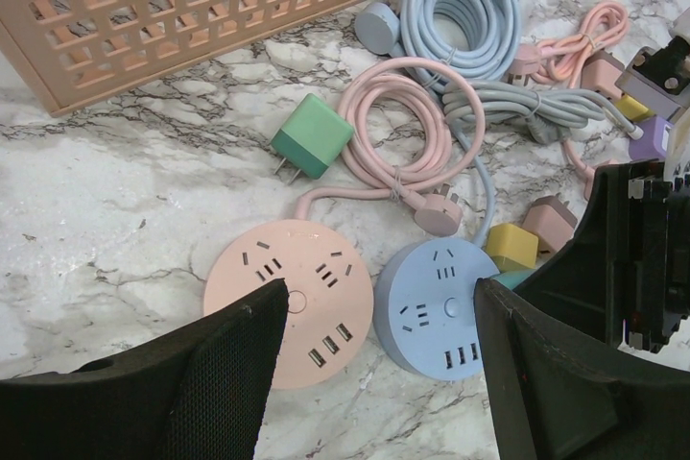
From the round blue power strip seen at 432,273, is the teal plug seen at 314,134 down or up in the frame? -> up
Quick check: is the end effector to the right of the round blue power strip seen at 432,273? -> No.
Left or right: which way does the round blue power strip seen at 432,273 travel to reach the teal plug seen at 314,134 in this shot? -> left
